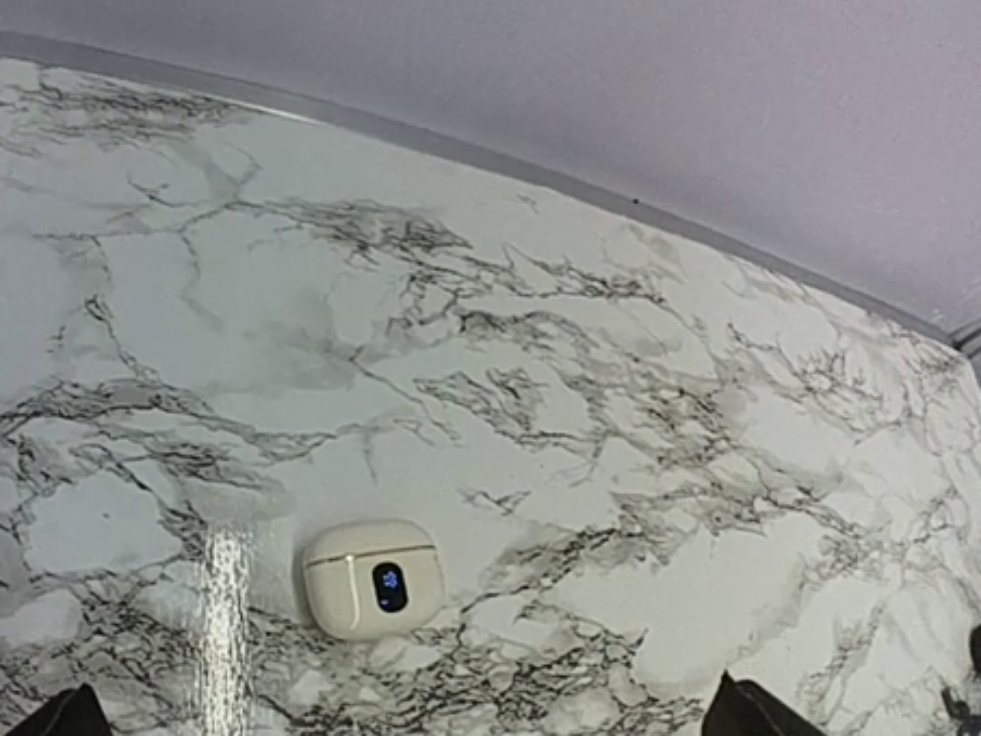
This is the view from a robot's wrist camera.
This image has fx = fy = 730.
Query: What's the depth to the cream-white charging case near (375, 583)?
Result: 10.1 inches
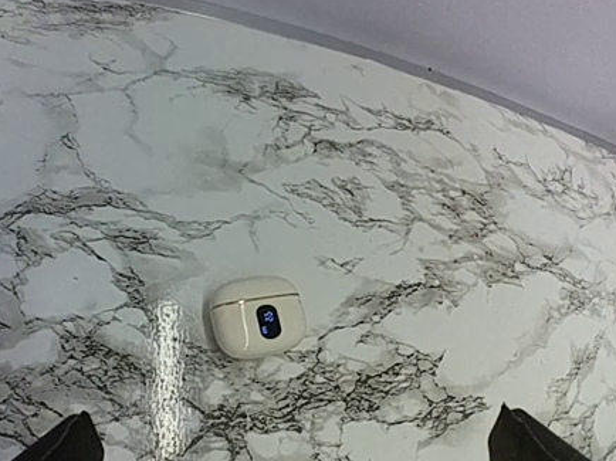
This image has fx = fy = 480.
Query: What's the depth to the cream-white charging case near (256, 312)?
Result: 9.9 inches
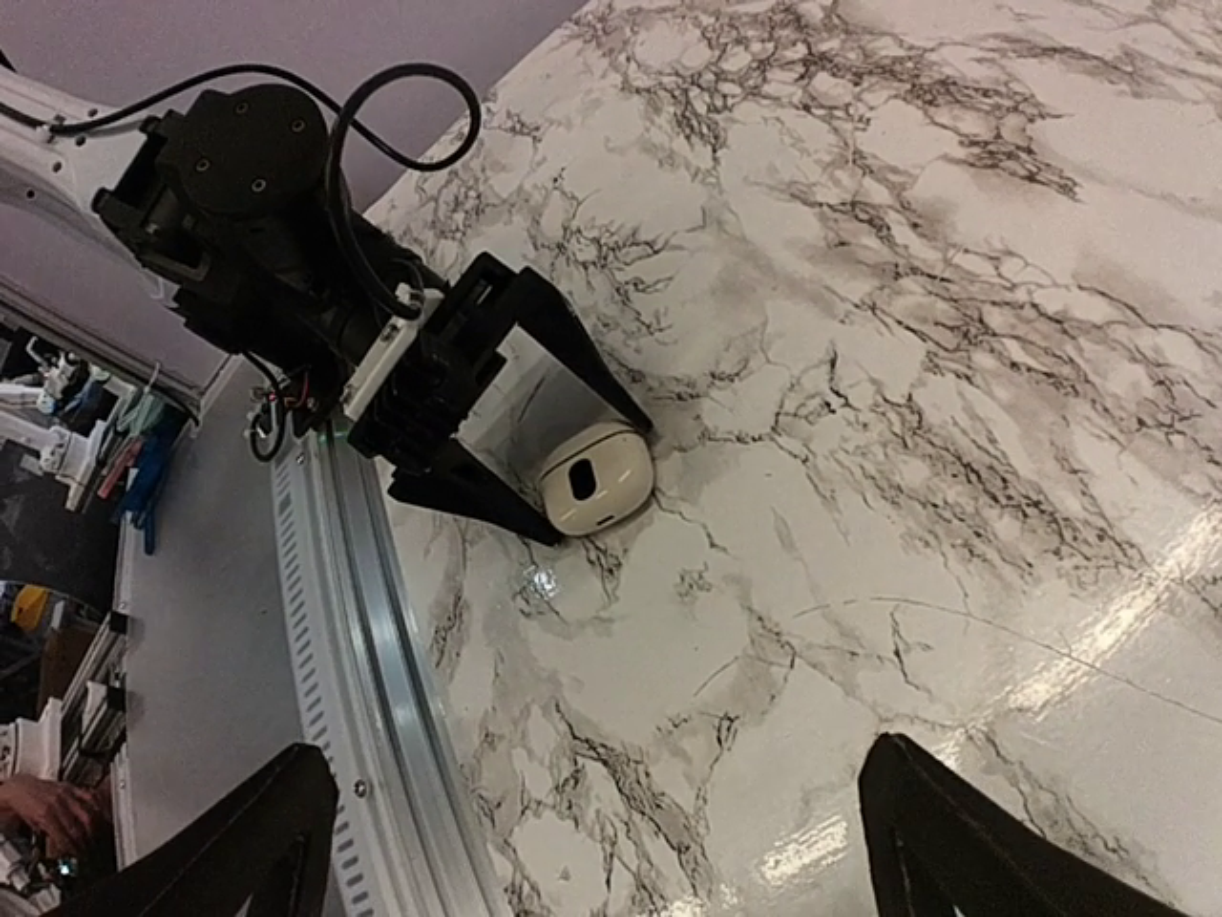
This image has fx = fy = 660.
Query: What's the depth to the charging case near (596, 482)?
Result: 11.0 inches
